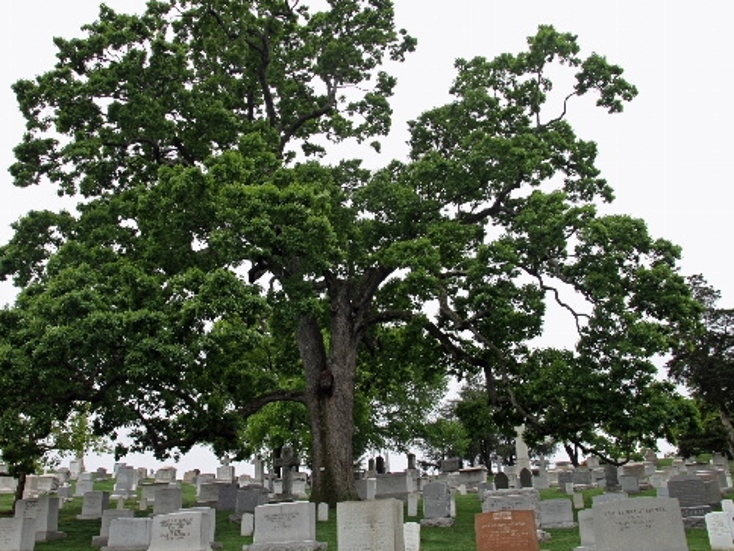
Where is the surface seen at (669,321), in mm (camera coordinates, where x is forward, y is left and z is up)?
(17106, -7564, -1137)

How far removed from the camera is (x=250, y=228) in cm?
1492

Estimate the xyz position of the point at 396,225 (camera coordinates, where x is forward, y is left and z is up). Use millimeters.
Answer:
(18863, -824, 1404)

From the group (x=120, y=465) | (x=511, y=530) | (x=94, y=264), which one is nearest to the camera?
(x=511, y=530)

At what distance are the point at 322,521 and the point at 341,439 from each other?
2173 millimetres

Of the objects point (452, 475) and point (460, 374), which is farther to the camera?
point (452, 475)

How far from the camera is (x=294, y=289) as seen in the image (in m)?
16.4

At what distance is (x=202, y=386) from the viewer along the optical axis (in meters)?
17.9

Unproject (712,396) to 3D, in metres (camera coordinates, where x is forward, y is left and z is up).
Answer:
(37.40, -18.81, -6.62)

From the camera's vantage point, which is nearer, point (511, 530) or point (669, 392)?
point (511, 530)

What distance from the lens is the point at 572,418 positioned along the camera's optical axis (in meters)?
17.3

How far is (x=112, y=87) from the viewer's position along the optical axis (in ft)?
58.5

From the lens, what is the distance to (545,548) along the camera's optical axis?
1319cm

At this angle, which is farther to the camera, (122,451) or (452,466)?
(452,466)

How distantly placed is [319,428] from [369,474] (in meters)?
11.5

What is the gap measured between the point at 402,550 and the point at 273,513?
3525 millimetres

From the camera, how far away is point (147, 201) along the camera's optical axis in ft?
52.4

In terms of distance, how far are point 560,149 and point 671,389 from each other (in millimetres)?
7206

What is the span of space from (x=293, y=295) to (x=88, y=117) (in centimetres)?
783

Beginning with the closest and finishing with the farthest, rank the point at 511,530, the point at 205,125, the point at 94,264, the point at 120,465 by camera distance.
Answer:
the point at 511,530 → the point at 94,264 → the point at 205,125 → the point at 120,465

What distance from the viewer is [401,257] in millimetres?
17009

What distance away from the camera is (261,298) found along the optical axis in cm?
1450

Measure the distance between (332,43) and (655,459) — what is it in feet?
103
